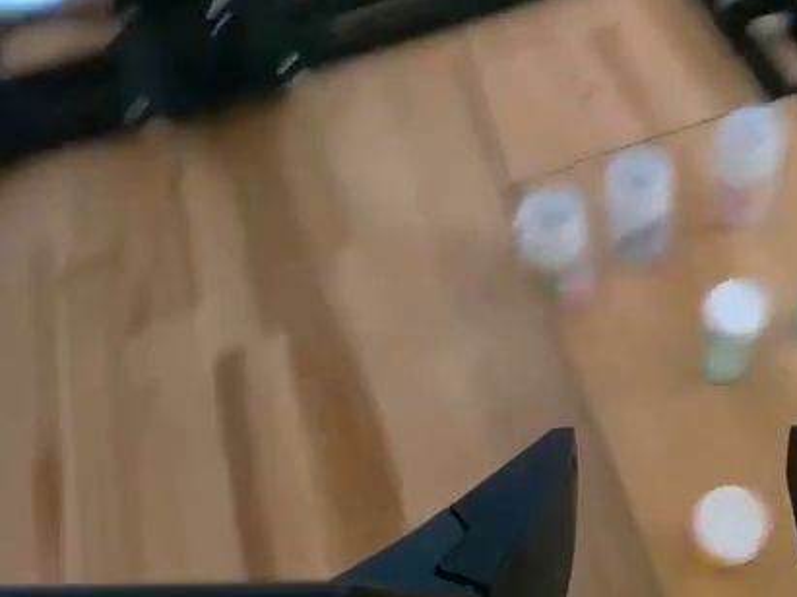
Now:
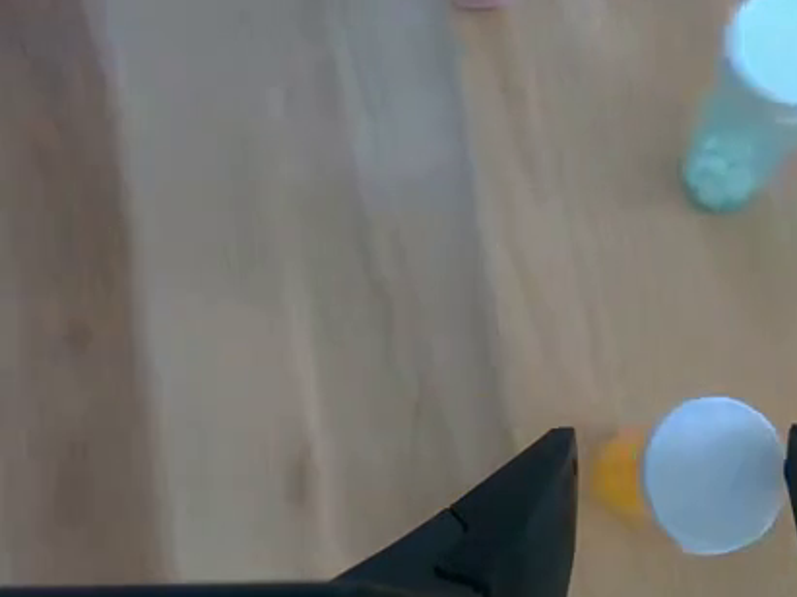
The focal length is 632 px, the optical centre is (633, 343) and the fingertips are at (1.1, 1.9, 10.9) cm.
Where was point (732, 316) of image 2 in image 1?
[747, 439]
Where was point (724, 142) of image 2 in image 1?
[719, 349]
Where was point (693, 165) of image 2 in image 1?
[706, 362]
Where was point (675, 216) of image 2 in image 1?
[703, 391]
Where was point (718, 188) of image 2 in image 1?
[722, 372]
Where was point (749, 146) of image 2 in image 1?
[732, 349]
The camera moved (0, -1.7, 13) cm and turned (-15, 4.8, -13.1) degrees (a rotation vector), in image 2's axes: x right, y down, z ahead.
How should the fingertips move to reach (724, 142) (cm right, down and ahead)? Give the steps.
Same point in image 1: (719, 349)
Lens distortion: small
With the camera's turn undone = (719, 349) rotated by (15, -4.8, 13.1) degrees = (683, 196)
Shift in y = 196 - 142 = 54 px
Pixels from centre = 196 - 343 = -147 px
Depth = (focal length · move down - pixels from centre · move ahead) / shift = (632 · (-1.7) - (-147) · 13) / 54 = (-1074.4 - (-1911)) / 54 = 836.6 / 54 = 15.5 cm
Right of the camera = (x - centre x) · depth / focal length = (724 - 633) · 15.5 / 632 = 2.2 cm
Down from the camera = (y - centre y) · depth / focal length = (142 - 343) · 15.5 / 632 = -4.9 cm
From the fingertips = (right, down, depth) - fingertips = (2.2, -4.9, 15.5) - (1.1, 1.9, 10.9) = (1.1, -6.8, 4.6) cm
Between the fingers? no
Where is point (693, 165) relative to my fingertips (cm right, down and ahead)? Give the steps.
Same point in image 1: (706, 362)
Lens distortion: small
With the camera's turn undone = (706, 362) rotated by (15, -4.8, 13.1) degrees = (667, 206)
Shift in y = 206 - 165 = 41 px
Pixels from centre = 206 - 343 = -137 px
Depth = (focal length · move down - pixels from centre · move ahead) / shift = (632 · (-1.7) - (-137) · 13) / 41 = (-1074.4 - (-1781)) / 41 = 706.6 / 41 = 17.2 cm
Right of the camera = (x - centre x) · depth / focal length = (693 - 633) · 17.2 / 632 = 1.6 cm
Down from the camera = (y - centre y) · depth / focal length = (165 - 343) · 17.2 / 632 = -4.8 cm
From the fingertips = (right, down, depth) - fingertips = (1.6, -4.8, 17.2) - (1.1, 1.9, 10.9) = (0.5, -6.7, 6.3) cm
Between the fingers? no
